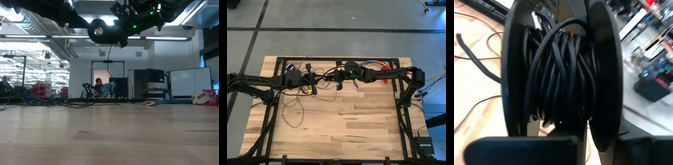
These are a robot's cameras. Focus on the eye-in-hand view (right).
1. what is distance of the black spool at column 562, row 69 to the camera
about 72 millimetres
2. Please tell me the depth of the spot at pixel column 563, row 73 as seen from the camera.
about 72 millimetres
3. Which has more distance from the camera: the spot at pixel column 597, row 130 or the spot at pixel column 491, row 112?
the spot at pixel column 491, row 112
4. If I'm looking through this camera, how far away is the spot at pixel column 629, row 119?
about 1896 millimetres
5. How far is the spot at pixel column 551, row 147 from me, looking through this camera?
about 34 millimetres
